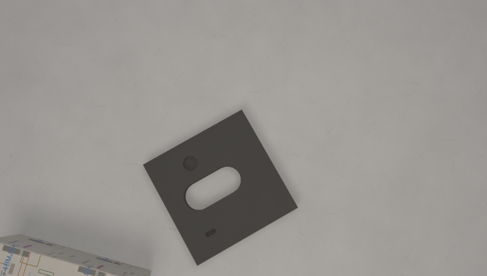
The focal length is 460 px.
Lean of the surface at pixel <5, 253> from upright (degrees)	90°
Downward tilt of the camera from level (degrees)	83°
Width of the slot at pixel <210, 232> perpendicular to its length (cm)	0.5 centimeters
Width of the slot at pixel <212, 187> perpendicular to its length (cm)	3.0 centimeters
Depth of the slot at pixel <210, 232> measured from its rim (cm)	0.9 centimeters
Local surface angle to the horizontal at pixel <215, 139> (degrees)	0°
